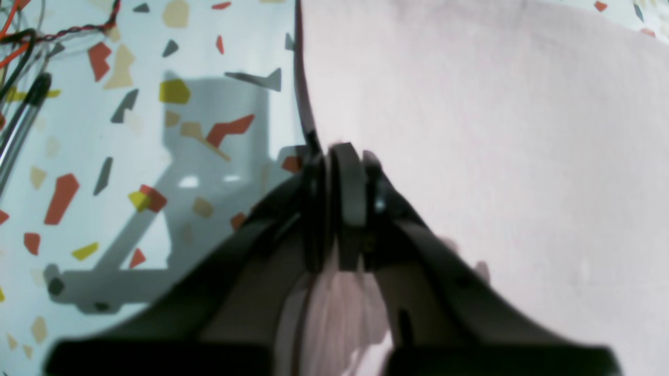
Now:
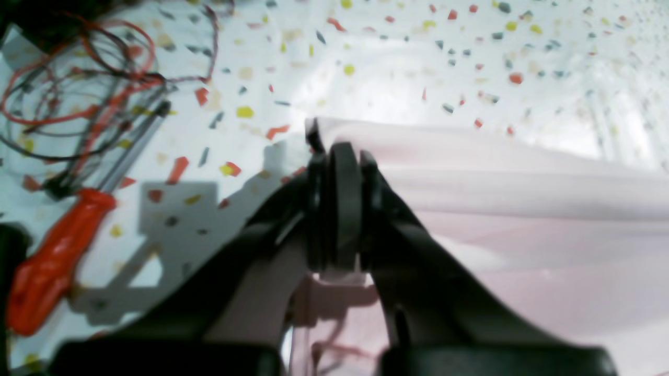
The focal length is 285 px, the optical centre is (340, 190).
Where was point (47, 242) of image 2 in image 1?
out of view
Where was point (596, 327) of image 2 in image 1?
out of view
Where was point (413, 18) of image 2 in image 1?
out of view
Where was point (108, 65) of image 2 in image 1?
out of view
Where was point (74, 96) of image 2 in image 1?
out of view
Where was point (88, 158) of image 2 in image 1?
out of view
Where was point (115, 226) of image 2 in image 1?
out of view
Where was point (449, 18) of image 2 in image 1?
out of view
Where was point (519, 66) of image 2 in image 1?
out of view
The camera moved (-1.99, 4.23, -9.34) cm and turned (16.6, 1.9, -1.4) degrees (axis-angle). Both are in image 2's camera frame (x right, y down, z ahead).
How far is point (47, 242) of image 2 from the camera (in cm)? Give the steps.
In image 1: out of view, so can't triangulate
Depth by eye ≈ 14.3 cm
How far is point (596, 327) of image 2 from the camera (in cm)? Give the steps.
In image 1: out of view, so can't triangulate
Depth by eye ≈ 17.2 cm
